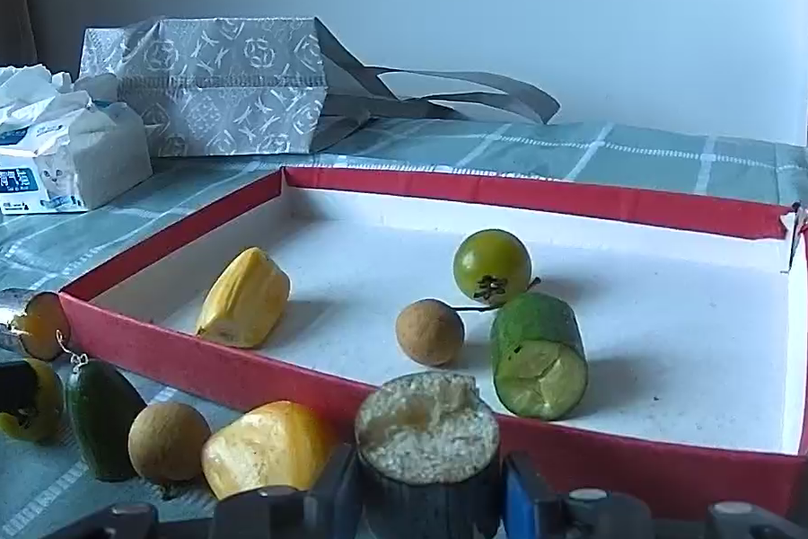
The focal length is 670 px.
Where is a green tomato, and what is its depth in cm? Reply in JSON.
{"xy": [493, 264], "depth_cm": 29.2}
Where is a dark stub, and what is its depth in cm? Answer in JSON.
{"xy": [430, 489], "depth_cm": 11.7}
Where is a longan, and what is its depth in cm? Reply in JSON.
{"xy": [168, 444], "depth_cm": 20.6}
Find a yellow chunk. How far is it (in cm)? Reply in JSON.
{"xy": [267, 448], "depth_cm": 19.9}
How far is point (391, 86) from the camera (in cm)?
61.9
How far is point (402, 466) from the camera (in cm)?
12.1
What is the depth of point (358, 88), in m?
0.59
